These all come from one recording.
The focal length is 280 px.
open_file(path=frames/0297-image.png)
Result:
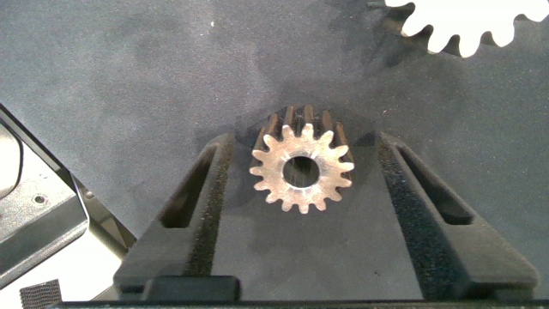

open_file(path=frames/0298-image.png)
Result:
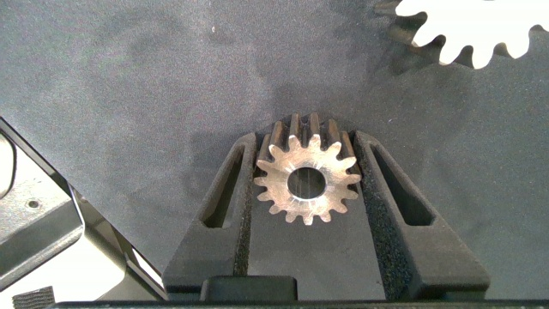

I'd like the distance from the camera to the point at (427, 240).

7.0 cm.

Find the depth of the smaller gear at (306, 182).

11.2 cm.

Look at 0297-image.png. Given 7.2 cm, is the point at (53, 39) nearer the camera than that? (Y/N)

N.

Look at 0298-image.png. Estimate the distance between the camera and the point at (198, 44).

11.1 cm.

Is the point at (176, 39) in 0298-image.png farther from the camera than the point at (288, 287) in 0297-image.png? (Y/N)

N.

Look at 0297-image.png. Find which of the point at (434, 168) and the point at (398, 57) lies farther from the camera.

The point at (434, 168).

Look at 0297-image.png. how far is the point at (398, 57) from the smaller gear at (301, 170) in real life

6.0 cm.

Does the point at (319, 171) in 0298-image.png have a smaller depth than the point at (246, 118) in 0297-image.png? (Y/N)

Y.

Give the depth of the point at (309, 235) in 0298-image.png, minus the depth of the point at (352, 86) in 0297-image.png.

3.4 cm.

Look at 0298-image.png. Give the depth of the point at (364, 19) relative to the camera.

10.2 cm.

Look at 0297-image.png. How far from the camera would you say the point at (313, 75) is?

11.8 cm.

